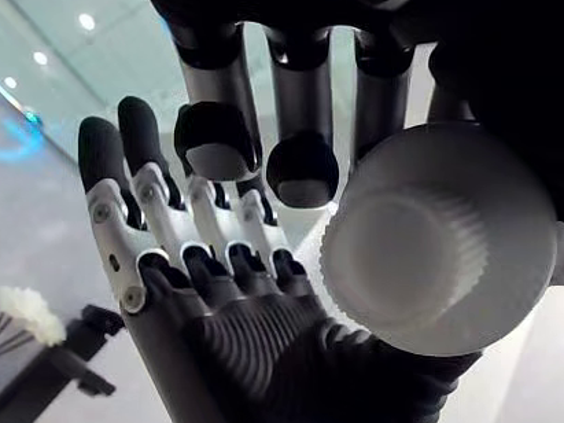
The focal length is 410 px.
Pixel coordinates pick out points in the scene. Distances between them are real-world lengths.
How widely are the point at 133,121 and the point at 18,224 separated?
15.94 inches

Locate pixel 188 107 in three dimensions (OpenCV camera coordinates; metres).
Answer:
(-0.022, -0.024, 0.107)

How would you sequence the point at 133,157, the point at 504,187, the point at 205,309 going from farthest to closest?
the point at 133,157, the point at 205,309, the point at 504,187

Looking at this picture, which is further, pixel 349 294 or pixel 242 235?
pixel 242 235

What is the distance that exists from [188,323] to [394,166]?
3.41 inches

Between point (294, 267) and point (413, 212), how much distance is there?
113 millimetres

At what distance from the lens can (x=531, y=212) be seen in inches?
2.74

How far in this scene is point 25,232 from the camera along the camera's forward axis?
51.9cm

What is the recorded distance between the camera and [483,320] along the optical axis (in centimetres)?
7.2

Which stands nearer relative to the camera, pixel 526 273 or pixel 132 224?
pixel 526 273

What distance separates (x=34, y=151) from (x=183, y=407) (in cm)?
48.7

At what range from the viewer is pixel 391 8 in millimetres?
64

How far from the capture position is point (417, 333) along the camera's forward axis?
78mm

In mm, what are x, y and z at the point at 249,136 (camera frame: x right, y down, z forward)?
(-8, -19, 110)

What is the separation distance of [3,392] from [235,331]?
455 millimetres

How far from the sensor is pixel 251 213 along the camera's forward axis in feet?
0.651

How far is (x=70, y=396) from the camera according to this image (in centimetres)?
54.6

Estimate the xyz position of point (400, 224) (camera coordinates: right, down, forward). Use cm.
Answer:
(2.3, 0.2, 7.9)

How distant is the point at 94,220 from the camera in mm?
160

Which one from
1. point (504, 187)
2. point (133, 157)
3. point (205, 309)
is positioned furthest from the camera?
point (133, 157)

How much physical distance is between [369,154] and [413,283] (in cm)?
3.2

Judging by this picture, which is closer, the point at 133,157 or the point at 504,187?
the point at 504,187

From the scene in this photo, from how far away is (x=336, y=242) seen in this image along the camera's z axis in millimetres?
90
